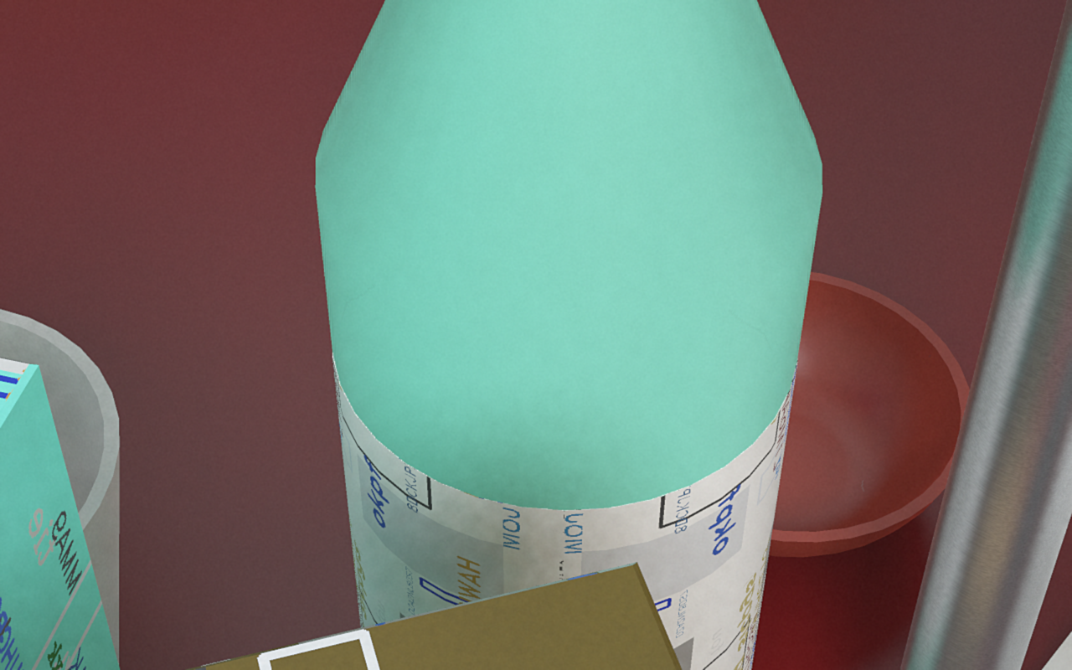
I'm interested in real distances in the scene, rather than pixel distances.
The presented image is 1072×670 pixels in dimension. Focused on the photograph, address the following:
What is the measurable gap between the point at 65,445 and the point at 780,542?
0.528 feet

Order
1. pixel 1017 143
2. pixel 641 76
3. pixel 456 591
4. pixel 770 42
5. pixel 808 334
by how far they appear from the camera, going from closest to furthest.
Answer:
pixel 641 76 < pixel 770 42 < pixel 456 591 < pixel 808 334 < pixel 1017 143

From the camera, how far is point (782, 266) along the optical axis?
271mm

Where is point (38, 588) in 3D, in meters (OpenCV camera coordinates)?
(-0.067, 0.034, 0.256)

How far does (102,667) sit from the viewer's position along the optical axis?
11.20 inches

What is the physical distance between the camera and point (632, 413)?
10.71 inches

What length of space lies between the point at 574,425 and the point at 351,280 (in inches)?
1.51

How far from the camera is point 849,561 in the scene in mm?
467

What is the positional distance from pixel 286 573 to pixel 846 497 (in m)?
0.139

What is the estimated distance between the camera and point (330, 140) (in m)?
0.280

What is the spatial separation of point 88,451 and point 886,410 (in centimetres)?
20.2

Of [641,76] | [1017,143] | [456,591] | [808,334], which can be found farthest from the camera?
[1017,143]

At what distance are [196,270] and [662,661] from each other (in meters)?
0.377

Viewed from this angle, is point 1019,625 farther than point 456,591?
Yes

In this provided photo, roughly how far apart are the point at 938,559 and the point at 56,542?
15.4cm

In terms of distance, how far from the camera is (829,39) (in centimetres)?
61.2

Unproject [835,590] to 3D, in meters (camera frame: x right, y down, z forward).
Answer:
(0.072, 0.062, 0.461)

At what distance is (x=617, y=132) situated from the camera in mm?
249

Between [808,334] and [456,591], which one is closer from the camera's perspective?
[456,591]

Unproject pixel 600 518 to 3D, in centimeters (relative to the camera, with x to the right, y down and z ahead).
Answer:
(1.0, 2.8, 28.8)

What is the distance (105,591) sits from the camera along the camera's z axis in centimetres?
39.4

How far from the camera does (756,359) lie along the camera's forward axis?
0.280 m

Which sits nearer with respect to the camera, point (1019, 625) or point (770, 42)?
point (770, 42)
